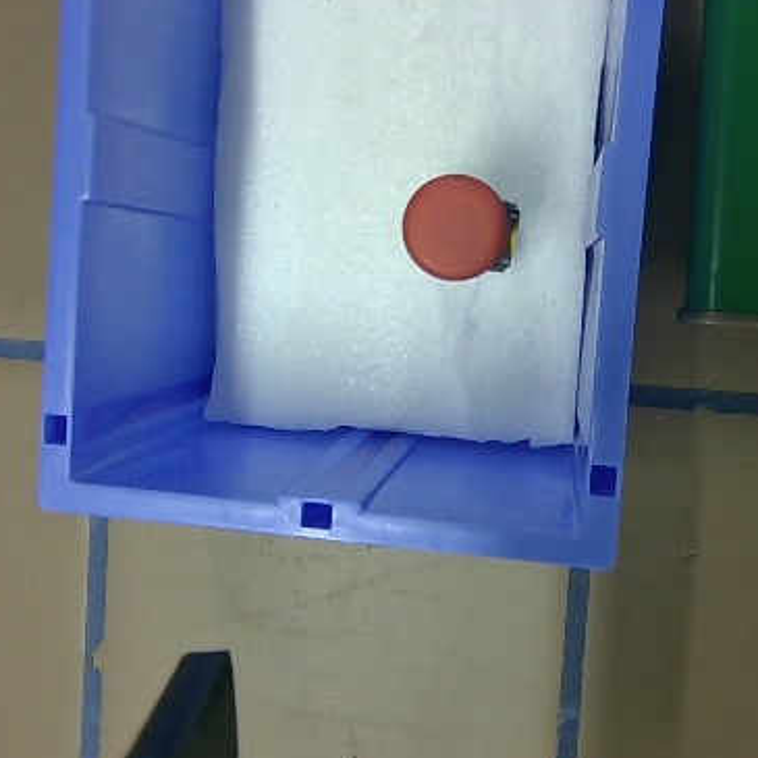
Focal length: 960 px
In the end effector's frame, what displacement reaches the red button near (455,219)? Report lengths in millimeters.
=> Left 10 millimeters, up 75 millimeters, forward 193 millimeters
